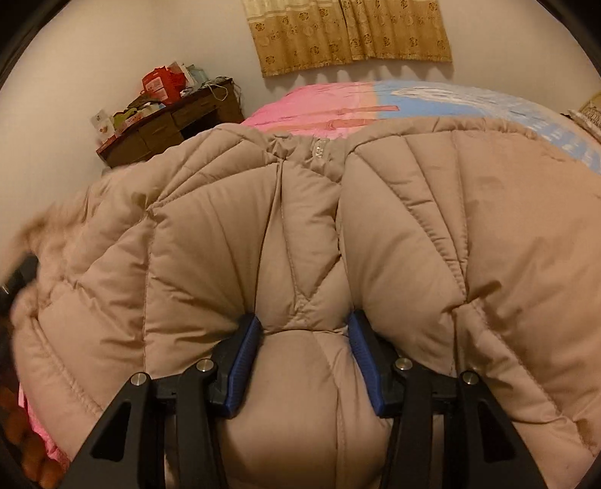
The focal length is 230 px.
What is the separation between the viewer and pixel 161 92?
1345 millimetres

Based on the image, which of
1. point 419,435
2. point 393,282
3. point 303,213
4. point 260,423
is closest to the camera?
point 419,435

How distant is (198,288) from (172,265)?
16 millimetres

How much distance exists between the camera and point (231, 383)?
6.9cm

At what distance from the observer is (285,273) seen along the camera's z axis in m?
0.113

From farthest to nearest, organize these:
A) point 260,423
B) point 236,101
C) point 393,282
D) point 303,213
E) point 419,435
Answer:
point 236,101 > point 303,213 > point 393,282 > point 260,423 > point 419,435

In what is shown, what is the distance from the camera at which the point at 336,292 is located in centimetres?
11.0

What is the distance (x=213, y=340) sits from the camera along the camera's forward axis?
9.3 cm

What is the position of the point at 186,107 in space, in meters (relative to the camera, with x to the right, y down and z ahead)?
(-0.846, -1.034, 1.343)

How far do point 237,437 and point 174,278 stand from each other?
0.073 metres

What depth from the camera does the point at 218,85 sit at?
5.094 feet

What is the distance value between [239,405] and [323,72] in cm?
193.0

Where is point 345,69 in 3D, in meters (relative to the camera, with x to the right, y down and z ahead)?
(0.332, -1.324, 1.332)

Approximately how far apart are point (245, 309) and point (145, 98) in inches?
80.93

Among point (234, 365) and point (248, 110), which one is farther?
point (248, 110)

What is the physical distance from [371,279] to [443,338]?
0.134ft

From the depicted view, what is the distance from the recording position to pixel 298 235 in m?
0.116

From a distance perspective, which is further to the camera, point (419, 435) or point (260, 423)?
point (260, 423)

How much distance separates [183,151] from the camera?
125 mm

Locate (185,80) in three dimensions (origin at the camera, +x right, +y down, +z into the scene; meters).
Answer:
(-1.047, -1.523, 1.513)

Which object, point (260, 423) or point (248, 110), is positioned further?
point (248, 110)

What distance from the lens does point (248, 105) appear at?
1739mm

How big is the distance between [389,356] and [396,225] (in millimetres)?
55
